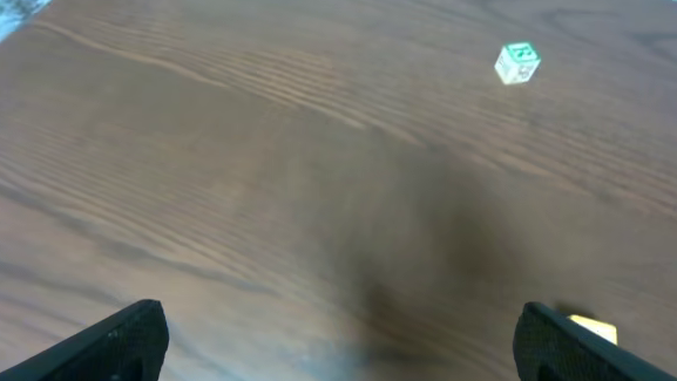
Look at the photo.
<question>Pixel x=333, y=22 is how far from the camera (centimeters)?</question>
<answer>46.3 centimeters.</answer>
<question>Tell me the distance from the camera to pixel x=175, y=220. Measure in centimeters.</question>
<answer>33.5 centimeters.</answer>
<question>Can you tell how far pixel x=668, y=137 is from the camera (centimeters)?</question>
<answer>38.0 centimeters.</answer>
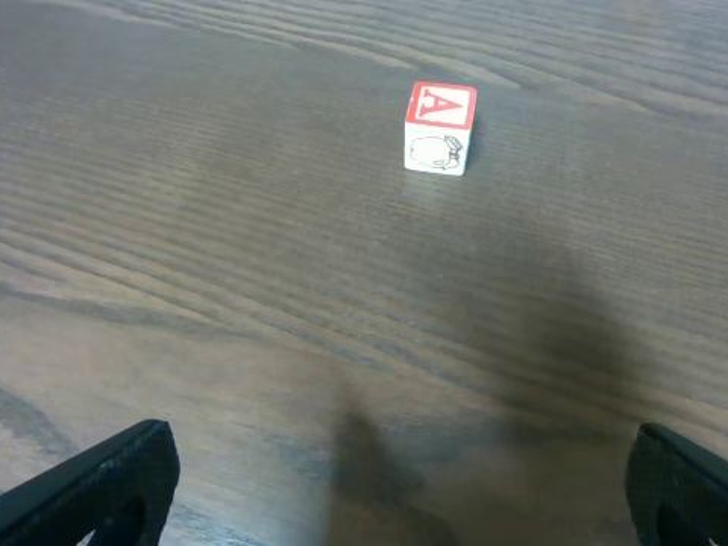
<question>Pixel x=163, y=90 is how far from the camera (centimeters)?</question>
<answer>28.9 centimeters.</answer>
<question>Tell me the distance from the camera to pixel x=364, y=349. Measure in centimeters.</question>
<answer>20.0 centimeters.</answer>
<question>Can you tell how far pixel x=452, y=266 is from the camera (centimeters)?</question>
<answer>21.7 centimeters.</answer>
